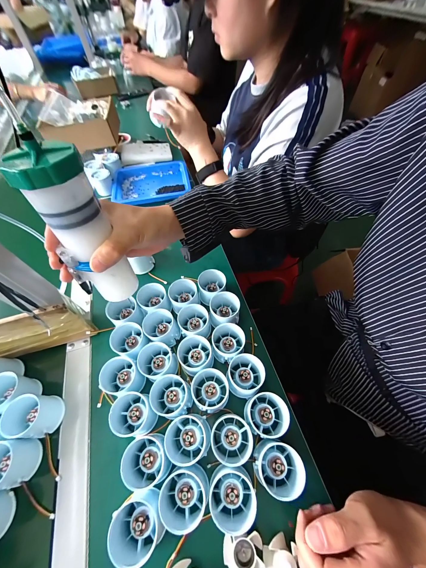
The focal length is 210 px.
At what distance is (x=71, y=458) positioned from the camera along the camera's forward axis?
0.310m

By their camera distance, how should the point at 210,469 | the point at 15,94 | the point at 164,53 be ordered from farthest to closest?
the point at 164,53
the point at 15,94
the point at 210,469

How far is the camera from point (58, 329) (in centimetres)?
34.3

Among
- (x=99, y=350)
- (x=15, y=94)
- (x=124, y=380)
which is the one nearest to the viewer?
(x=124, y=380)

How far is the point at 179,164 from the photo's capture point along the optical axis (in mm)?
688

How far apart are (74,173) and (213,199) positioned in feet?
0.587

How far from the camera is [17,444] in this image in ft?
0.944

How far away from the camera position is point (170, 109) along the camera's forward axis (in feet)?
1.506

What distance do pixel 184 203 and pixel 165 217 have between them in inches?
1.44

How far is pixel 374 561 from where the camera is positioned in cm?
18.6

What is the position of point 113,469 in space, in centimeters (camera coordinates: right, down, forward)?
(-13.9, 26.1, 29.7)

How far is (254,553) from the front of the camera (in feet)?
0.774

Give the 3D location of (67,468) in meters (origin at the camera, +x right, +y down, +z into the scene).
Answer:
(-0.206, 0.263, 0.301)

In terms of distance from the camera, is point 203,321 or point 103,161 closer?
point 203,321

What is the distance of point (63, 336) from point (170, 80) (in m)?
1.341

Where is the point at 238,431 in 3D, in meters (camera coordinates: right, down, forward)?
(0.035, 0.203, 0.292)

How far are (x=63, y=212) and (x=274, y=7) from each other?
482mm

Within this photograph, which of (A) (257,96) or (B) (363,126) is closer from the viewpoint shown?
(B) (363,126)

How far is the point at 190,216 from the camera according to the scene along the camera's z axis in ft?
0.984

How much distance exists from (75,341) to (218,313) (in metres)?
0.264

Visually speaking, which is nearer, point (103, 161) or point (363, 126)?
point (363, 126)

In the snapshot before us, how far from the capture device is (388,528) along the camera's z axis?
0.202 m

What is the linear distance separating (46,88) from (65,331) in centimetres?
130.9
